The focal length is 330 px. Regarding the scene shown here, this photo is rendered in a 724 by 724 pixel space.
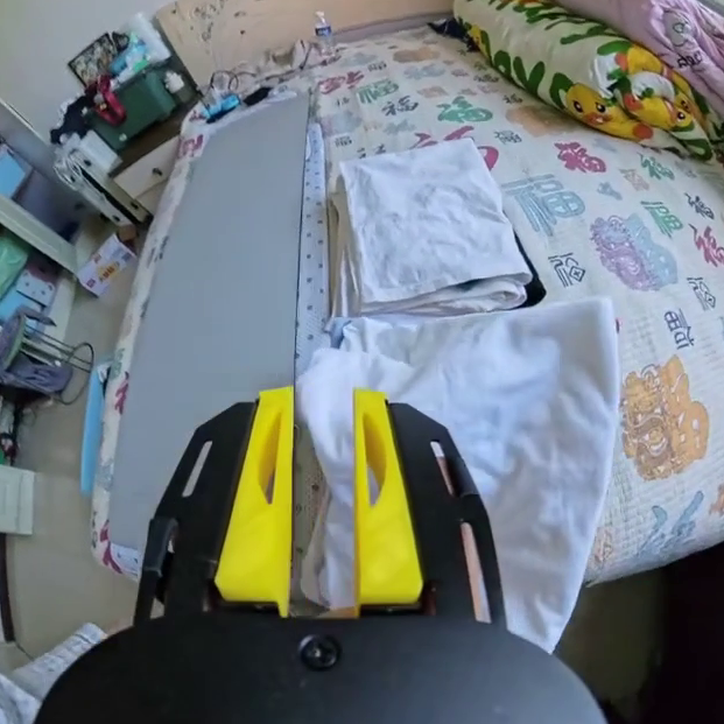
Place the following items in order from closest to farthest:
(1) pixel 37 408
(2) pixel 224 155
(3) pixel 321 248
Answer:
(3) pixel 321 248 < (2) pixel 224 155 < (1) pixel 37 408

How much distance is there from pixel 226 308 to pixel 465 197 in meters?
0.561

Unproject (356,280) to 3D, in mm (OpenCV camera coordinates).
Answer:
(-10, -157, 628)

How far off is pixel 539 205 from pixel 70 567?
2.629 m

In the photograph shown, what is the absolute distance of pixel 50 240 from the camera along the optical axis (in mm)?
1745

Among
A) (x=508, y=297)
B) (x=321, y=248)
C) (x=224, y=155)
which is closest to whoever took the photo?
(x=508, y=297)

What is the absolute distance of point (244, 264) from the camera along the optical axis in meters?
0.770

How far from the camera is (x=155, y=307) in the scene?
81.0 centimetres

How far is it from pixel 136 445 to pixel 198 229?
0.667 metres

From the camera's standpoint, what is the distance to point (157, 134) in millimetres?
1497

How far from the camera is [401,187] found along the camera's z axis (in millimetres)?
644

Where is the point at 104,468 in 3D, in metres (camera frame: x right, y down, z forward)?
(-0.641, 0.249, 0.635)

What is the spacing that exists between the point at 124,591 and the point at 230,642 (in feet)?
6.103

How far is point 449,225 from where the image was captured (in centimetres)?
59.0

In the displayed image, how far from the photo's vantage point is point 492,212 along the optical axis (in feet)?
1.889

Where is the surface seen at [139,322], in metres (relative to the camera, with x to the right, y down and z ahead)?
(-0.637, -0.132, 0.821)

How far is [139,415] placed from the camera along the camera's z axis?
66.3 centimetres

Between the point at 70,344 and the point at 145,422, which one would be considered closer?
the point at 145,422

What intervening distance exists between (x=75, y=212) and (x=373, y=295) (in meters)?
3.347

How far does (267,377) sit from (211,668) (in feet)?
1.943

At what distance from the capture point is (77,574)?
45.87 inches

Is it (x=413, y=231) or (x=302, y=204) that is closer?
(x=413, y=231)
